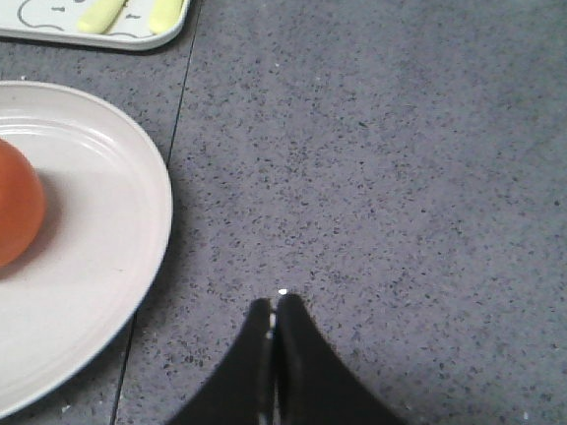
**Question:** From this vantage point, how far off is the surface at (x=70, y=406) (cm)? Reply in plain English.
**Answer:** The surface at (x=70, y=406) appears at a camera distance of 21.8 cm.

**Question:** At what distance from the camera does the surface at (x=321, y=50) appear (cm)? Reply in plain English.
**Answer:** The z-distance from the camera to the surface at (x=321, y=50) is 36.5 cm.

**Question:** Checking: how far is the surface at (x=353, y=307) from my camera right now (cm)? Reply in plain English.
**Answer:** Measured from the camera, the surface at (x=353, y=307) is 25.2 cm away.

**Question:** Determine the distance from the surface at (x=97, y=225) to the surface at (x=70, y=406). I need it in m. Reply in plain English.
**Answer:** The distance separating the surface at (x=97, y=225) and the surface at (x=70, y=406) is roughly 0.094 m.

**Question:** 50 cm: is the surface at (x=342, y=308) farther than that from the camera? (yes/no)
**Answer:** No

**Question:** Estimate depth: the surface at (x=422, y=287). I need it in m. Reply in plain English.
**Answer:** The z-distance from the camera to the surface at (x=422, y=287) is 0.261 m.

